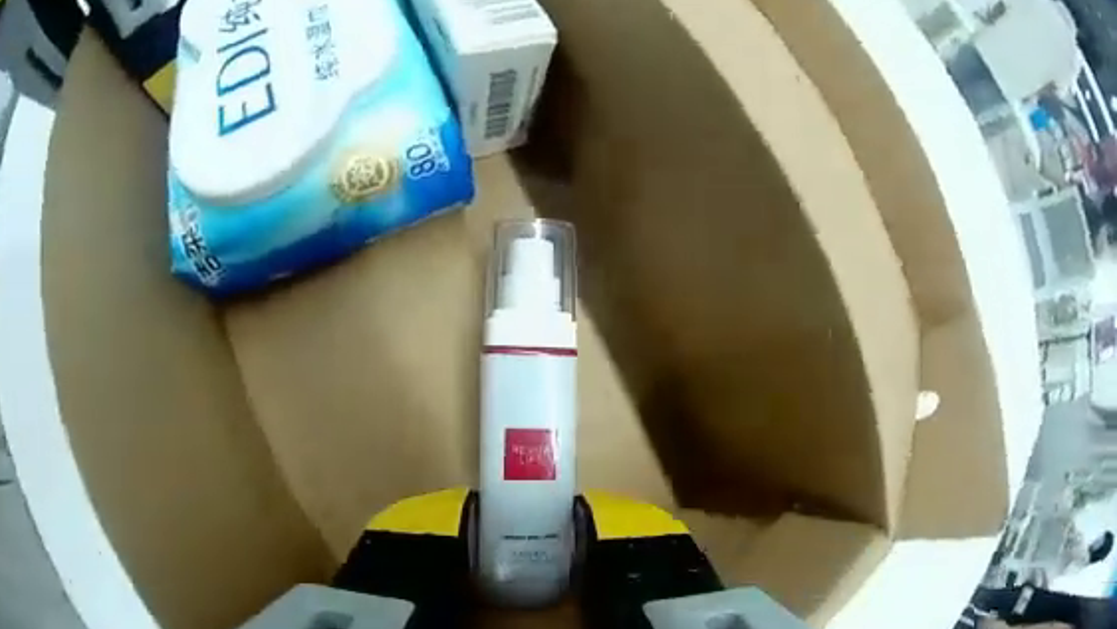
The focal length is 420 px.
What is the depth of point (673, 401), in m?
0.146
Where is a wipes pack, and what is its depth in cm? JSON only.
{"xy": [294, 100], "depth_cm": 8.6}
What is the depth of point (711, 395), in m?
0.123
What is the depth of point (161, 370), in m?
0.083
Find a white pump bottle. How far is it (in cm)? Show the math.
Location: (522, 397)
Endpoints: (481, 411), (576, 414)
Size in the image = √((576 − 481)² + (414 − 411)²) = 95 px
Real size ≈ 2.3 cm
Depth = focal length × real size / size in the image = 420 × 2.3 / 95 = 10.2 cm
